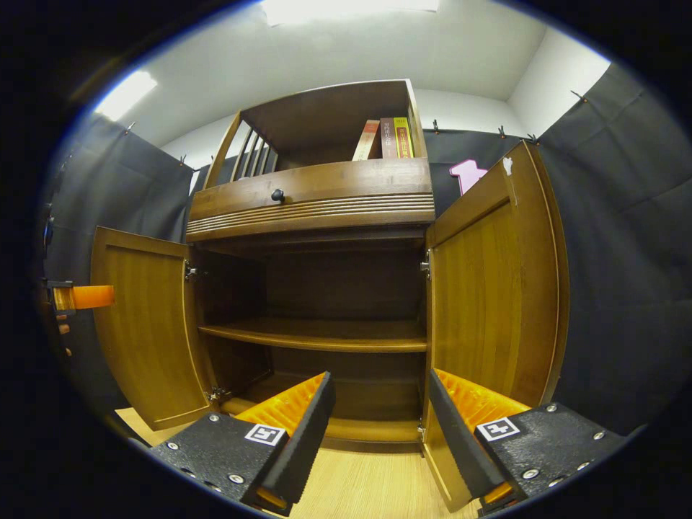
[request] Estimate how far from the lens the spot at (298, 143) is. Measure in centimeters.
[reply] The range from the camera to the spot at (298, 143) is 86.9 centimeters.
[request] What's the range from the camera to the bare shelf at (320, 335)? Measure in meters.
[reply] The bare shelf at (320, 335) lies at roughly 0.491 meters from the camera.
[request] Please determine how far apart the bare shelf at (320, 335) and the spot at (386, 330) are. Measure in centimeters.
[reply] The segment joining the bare shelf at (320, 335) and the spot at (386, 330) has a length of 16.2 centimeters.
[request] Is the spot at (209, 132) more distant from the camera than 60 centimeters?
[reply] Yes
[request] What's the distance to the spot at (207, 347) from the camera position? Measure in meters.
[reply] Relative to the camera, the spot at (207, 347) sits at a depth of 0.507 meters.
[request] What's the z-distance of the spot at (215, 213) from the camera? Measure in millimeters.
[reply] The spot at (215, 213) appears at a camera distance of 464 millimeters.
